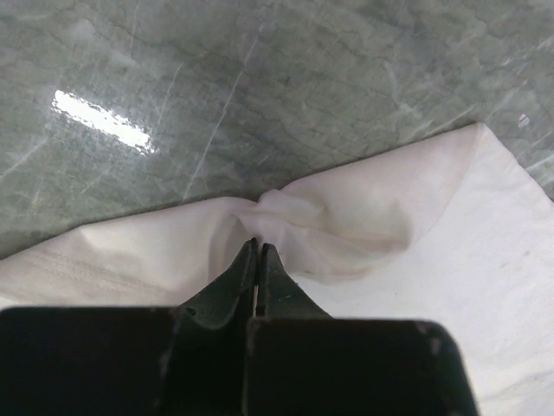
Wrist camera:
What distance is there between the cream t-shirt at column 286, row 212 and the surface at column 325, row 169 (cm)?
approximately 3.0 cm

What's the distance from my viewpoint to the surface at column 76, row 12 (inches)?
approximately 4.6 in

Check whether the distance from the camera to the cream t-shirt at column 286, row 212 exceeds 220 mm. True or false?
false

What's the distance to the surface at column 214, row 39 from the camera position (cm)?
approximately 12.9 cm

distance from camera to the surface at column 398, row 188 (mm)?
approximately 158 mm

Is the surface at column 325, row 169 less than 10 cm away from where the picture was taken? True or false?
false

